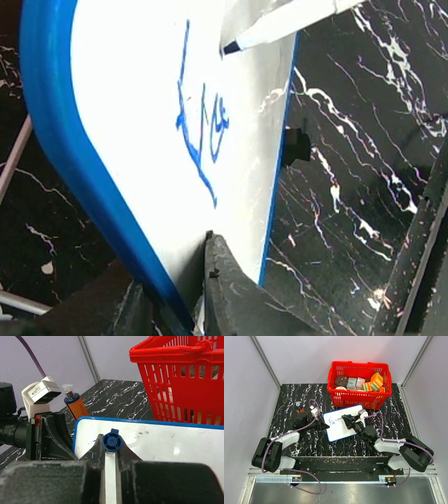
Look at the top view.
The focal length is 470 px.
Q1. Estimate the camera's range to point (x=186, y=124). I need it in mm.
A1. 124 mm or so.

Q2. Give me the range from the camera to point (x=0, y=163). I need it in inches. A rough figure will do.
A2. 9 in, roughly.

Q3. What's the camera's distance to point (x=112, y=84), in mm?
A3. I'd estimate 81 mm.

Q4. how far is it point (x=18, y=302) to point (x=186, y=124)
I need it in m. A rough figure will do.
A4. About 0.14 m, straight-line.

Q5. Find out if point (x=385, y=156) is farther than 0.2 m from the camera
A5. yes

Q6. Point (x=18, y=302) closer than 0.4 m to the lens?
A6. yes

